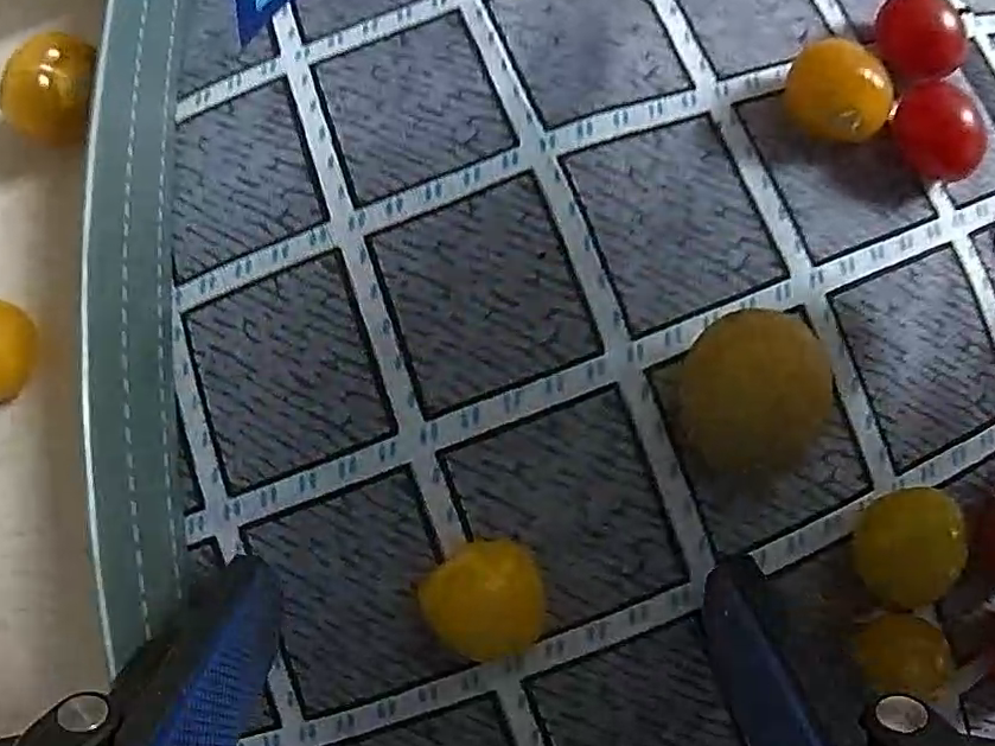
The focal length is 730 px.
> One statement says the yellow cherry tomato at (910, 541) is right of the image centre; another says it is left. Which should be rejected, the second or the first?
the second
> Would a robot be mistaken if it reported that the yellow cherry tomato at (910, 541) appears right of the yellow fruit at (482, 600) in the camera image?
no
